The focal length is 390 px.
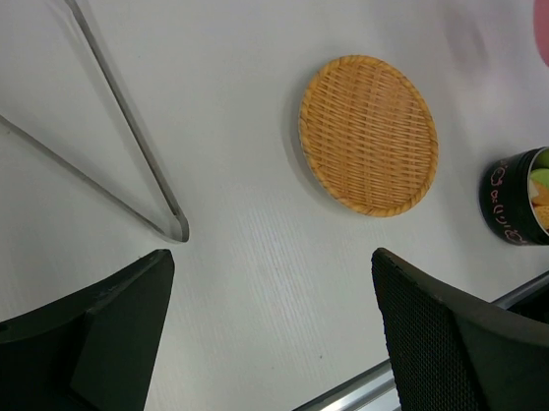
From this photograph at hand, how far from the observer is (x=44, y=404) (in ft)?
0.22

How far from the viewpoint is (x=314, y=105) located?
15.39 inches

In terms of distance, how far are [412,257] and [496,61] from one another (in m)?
0.33

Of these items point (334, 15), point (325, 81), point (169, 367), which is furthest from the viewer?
point (334, 15)

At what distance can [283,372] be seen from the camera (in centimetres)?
35.4

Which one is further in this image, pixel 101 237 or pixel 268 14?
pixel 268 14

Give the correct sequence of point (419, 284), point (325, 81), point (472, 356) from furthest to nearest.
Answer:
point (325, 81) > point (419, 284) > point (472, 356)

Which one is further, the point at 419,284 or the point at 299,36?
the point at 299,36

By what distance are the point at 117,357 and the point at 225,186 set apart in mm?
266

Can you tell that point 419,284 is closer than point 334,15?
Yes

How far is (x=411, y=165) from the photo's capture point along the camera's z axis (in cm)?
43.5

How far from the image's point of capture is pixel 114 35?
337 mm

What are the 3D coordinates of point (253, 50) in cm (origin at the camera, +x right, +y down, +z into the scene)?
(-2.2, -15.8, 39.1)

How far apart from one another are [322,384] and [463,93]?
0.41 meters

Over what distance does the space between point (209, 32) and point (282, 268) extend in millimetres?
240

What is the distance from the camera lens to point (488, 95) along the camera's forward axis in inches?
20.83

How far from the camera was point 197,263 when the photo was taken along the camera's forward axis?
33.6 centimetres

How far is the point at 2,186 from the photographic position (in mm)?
285

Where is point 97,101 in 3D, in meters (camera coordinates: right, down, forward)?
(-0.150, -0.088, 0.322)

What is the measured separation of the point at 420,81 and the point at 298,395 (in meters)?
0.39

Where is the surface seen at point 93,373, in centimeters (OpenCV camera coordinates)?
(-4.1, 3.8, 8.5)

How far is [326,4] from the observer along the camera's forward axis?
0.44 metres

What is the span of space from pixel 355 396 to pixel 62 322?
1.199 feet
